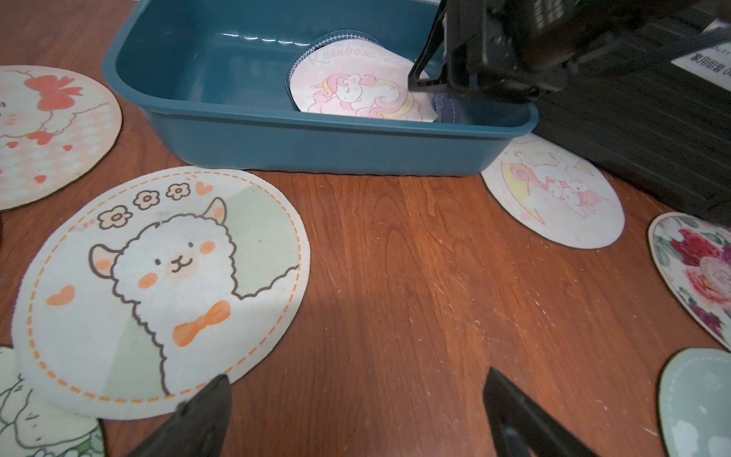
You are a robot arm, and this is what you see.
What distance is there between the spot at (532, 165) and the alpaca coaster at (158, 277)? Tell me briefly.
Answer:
Best guess: 15.3 inches.
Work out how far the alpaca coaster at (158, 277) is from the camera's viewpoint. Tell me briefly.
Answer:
About 6.9 inches from the camera.
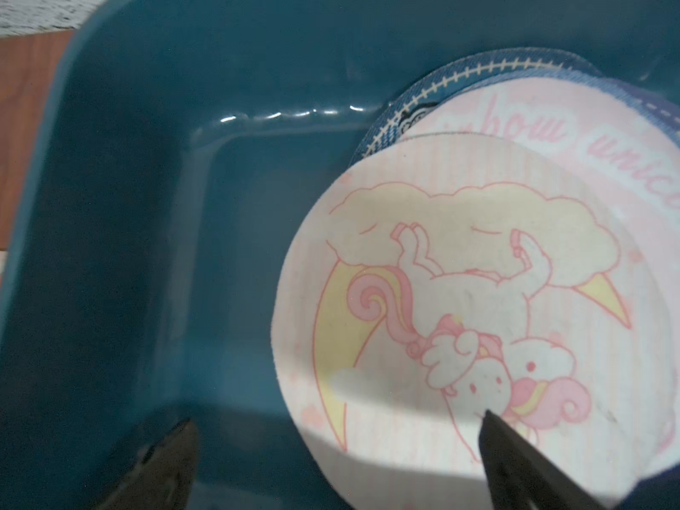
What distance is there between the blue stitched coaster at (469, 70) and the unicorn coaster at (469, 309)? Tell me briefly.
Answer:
Best guess: 4.5 inches.
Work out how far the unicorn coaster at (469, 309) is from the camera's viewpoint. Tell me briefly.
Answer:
About 5.0 inches from the camera.
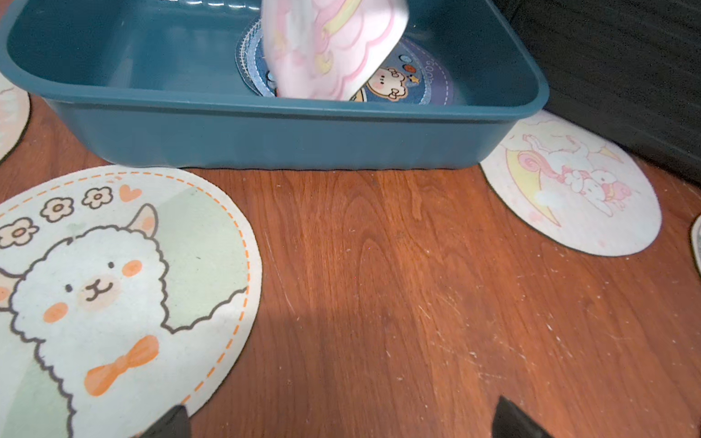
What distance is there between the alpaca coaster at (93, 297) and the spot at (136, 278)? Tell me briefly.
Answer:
Best guess: 0.9 inches.
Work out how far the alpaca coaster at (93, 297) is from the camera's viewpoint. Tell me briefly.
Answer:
About 6.6 inches from the camera.
